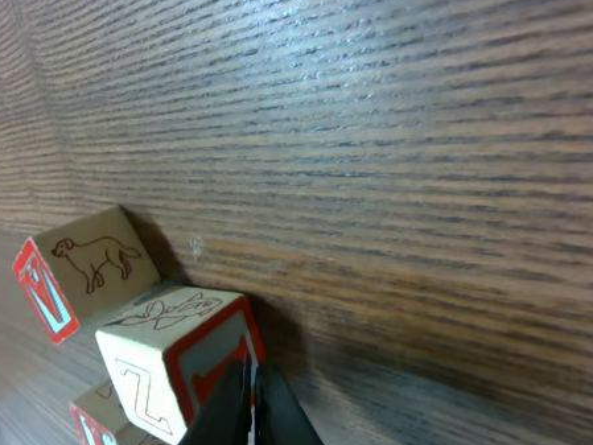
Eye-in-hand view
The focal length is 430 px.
Depth difference? the spot at pixel <0, 303> vs. the spot at pixel <388, 376>. Reply in plain English.
=> About 0.164 metres.
How much farther away does the spot at pixel <104, 213> sit than the spot at pixel <382, 221>? Reply in plain English.
=> About 0.045 metres.
distance from camera to the spot at pixel <312, 73>? Reply in plain English.
=> That's 0.080 metres.
